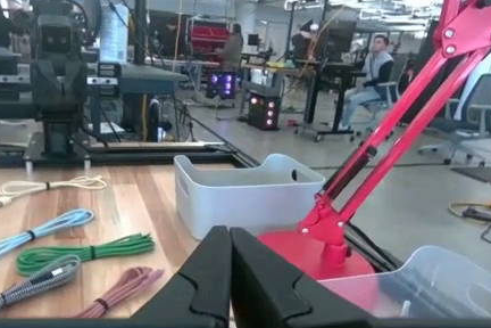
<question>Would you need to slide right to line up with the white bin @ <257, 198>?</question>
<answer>yes</answer>
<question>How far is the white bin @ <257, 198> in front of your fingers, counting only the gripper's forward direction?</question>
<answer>33.9 cm</answer>
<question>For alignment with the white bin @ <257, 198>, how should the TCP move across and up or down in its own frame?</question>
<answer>right 7.0 cm / down 13.4 cm</answer>
